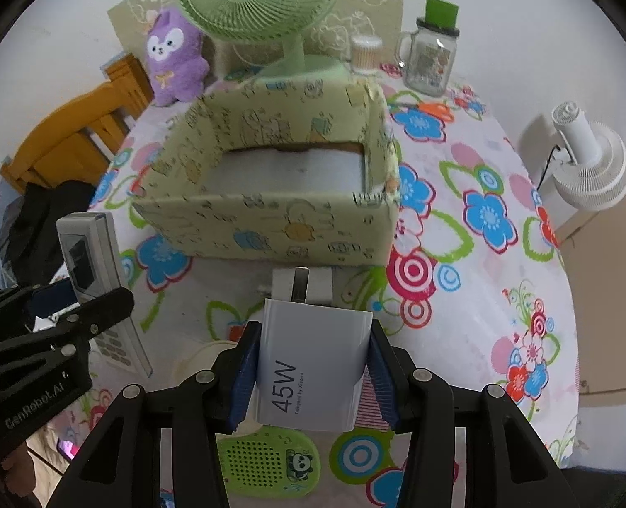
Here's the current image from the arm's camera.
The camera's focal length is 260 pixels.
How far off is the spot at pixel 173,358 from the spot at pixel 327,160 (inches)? 10.3 in.
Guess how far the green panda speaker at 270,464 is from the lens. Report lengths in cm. 15.1 cm.
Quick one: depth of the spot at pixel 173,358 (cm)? 20.1 cm.
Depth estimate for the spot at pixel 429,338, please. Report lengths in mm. 196 mm.
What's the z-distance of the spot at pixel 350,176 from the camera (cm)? 26.3 cm.
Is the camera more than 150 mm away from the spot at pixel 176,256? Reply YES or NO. YES.
